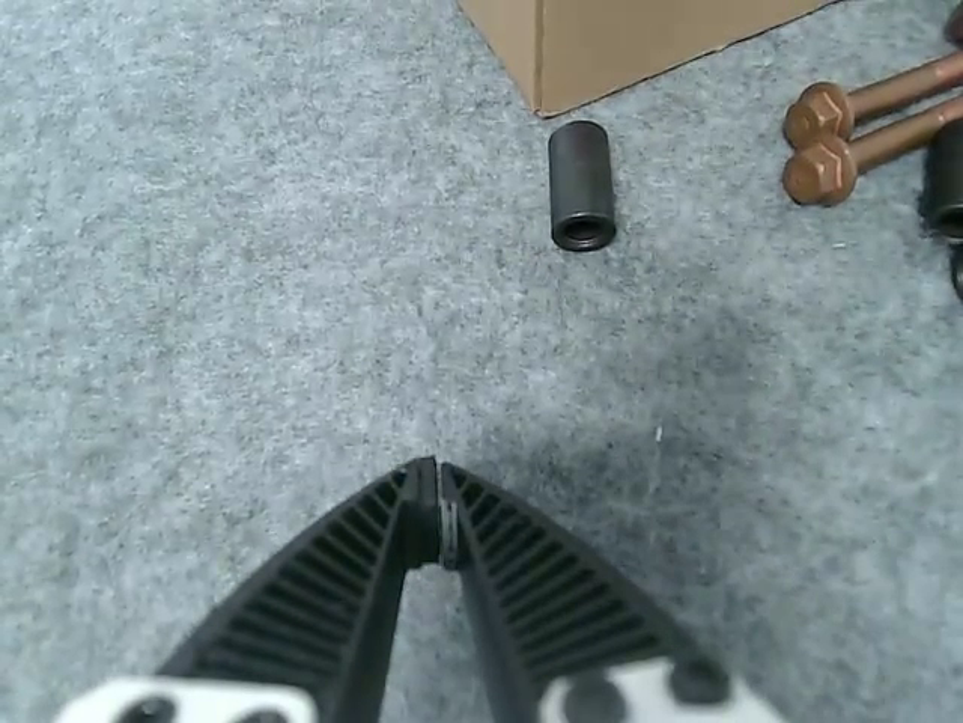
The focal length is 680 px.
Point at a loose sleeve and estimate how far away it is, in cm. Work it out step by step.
Pixel: (583, 184)
Opposite edges: (578, 121), (584, 250)
Span in the image = √((584 - 578)² + (250 - 121)²) = 129 px
Real span ≈ 3.8 cm
Depth = focal length × real span / span in the image = 680 × 3.8 / 129 = 20.0 cm
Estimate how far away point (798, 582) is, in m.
0.157
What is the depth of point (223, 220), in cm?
21.3
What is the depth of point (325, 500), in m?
0.172
